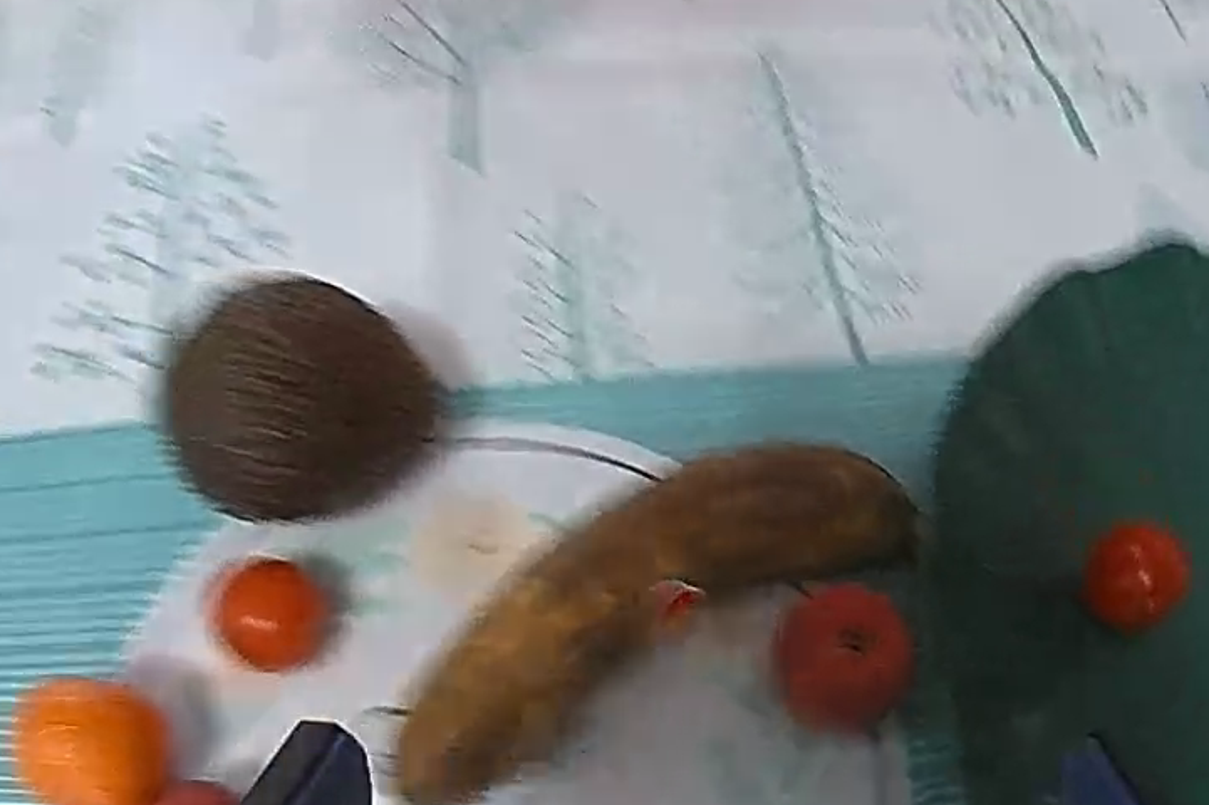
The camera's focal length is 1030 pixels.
Suppose this photo were printed on window glass so it reads correctly from indoors. Seen from outdoors, is the orange seen at (91,750) to the left or right of the red fruit seen at (845,654)?

right

To crop away whatever lies beyond the small tomato seen at (269,614), on the side opposite the brown banana seen at (641,591), which edge of the image would you trim, right or left?

left

If you nudge a selection box from the small tomato seen at (269,614) to the brown banana seen at (641,591) on this image using arrow keys, do you press right or left?

right

With a single light equally far from each, which of the brown rough-skinned fruit seen at (295,399) or the small tomato seen at (269,614) would shade a bigger patch of the surface behind it?

the brown rough-skinned fruit

Which way should the wrist shift in the image, right or left, to go from hovering above the red fruit seen at (845,654) to hovering above the brown rough-skinned fruit seen at (295,399)?

left

To fix the centring error on the orange seen at (91,750), should the camera be rotated right or left?

left

